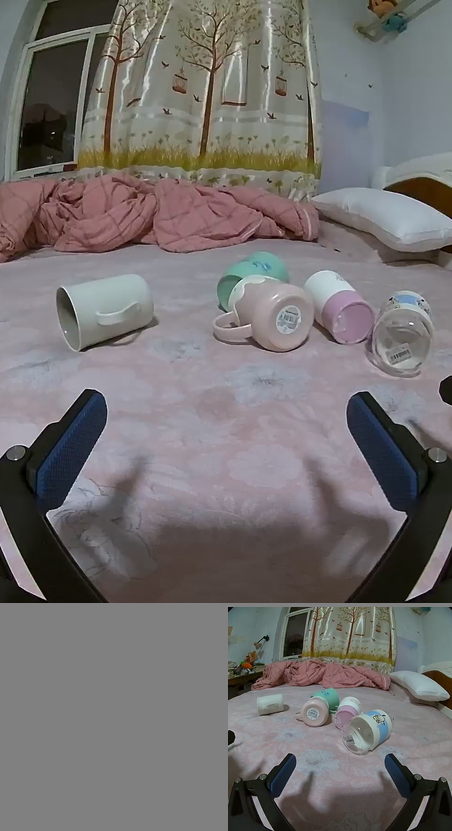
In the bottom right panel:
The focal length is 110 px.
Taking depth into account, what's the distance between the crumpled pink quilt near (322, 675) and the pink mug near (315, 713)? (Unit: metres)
Around 0.838 m.
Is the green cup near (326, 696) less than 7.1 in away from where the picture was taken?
no
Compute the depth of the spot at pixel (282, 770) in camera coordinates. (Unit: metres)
0.071 m.
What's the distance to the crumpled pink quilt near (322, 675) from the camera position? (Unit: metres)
1.003 m from the camera.
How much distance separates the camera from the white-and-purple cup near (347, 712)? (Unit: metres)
Roughly 0.274 m from the viewpoint.
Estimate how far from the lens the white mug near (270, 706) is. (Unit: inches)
Roughly 13.1 in.
